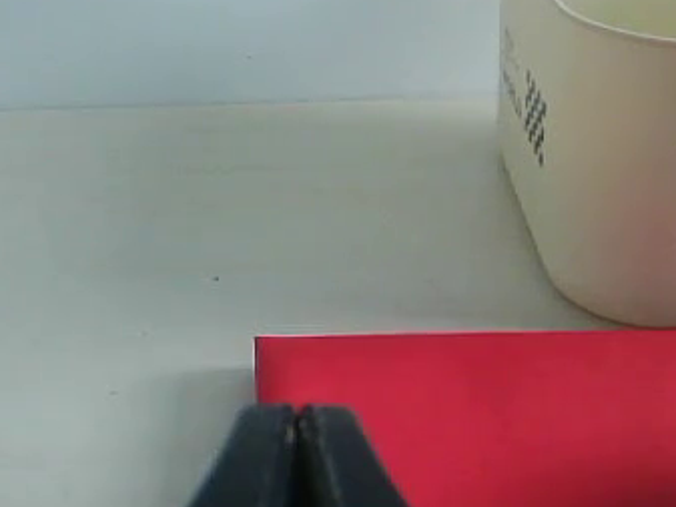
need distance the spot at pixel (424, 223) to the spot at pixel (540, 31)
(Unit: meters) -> 0.133
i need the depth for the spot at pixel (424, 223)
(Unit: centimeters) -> 56.0
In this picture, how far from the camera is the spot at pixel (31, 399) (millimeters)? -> 428
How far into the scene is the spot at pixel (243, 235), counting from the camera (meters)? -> 0.549
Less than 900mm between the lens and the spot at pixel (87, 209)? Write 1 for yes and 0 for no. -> 1
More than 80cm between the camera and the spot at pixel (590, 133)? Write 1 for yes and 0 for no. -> 0
